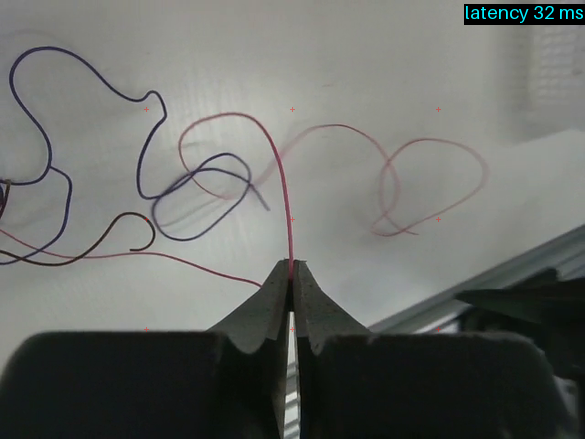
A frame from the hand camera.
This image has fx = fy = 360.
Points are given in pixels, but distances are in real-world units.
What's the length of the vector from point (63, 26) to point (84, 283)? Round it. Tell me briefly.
My estimate is 18 cm.
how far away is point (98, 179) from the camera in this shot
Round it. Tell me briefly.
It's 25 cm away.
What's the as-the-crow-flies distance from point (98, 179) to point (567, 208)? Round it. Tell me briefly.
Best guess: 62 cm.
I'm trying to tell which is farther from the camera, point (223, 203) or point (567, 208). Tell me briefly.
Point (567, 208) sits farther back.
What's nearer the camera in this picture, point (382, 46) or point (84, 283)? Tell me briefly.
Going with point (84, 283).
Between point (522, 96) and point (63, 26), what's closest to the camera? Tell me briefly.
Point (63, 26), I think.
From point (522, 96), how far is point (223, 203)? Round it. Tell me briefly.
roughly 37 cm
